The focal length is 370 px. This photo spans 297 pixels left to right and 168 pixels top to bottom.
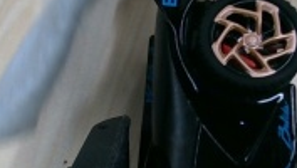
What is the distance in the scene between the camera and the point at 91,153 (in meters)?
0.081

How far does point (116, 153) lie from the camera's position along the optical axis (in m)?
0.081

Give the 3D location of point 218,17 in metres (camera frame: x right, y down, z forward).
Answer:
(0.014, -0.013, 0.073)

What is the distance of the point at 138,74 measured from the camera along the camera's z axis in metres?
0.143

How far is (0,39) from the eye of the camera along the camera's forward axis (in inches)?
6.22

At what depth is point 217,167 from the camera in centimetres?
7.3

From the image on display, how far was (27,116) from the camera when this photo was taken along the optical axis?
0.145 metres

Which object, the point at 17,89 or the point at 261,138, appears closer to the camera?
the point at 261,138

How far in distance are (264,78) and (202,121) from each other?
15 mm

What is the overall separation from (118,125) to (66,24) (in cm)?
7.4

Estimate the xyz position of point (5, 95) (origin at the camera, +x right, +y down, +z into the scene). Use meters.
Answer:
(-0.057, 0.005, 0.149)

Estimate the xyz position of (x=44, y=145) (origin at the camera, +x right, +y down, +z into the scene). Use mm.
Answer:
(-40, 24, 140)

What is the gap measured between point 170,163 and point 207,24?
3.0 cm

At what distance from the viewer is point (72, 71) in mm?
148

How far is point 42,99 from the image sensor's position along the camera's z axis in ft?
0.478

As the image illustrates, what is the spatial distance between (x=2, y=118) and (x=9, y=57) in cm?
2.6

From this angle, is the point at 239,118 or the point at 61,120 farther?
the point at 61,120

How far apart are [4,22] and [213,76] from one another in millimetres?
119

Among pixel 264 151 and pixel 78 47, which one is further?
pixel 78 47

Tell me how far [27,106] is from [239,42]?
10.1cm

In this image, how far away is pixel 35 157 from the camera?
139mm
